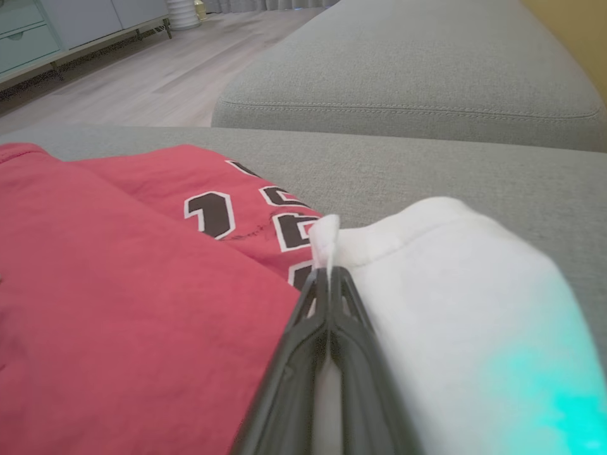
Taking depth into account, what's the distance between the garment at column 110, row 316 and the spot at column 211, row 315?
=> 3.0 centimetres.
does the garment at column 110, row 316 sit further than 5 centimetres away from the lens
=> Yes.
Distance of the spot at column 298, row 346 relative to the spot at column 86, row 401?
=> 5.7 centimetres.
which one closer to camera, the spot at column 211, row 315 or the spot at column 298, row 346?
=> The spot at column 298, row 346.
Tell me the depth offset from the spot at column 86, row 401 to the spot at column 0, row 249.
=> 5.4 centimetres.
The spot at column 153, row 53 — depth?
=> 239.4 centimetres.
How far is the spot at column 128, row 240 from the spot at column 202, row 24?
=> 366.1 centimetres.
